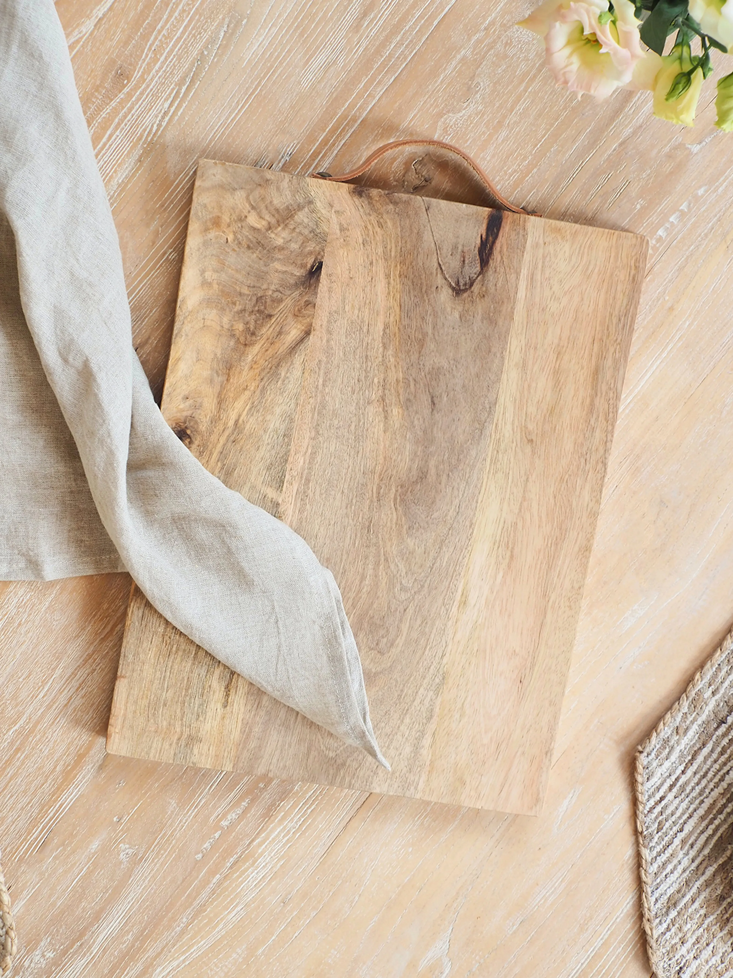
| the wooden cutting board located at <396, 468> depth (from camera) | 75.8 centimeters |
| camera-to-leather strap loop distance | 76.4 centimeters |
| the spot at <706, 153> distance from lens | 79.4 centimeters |
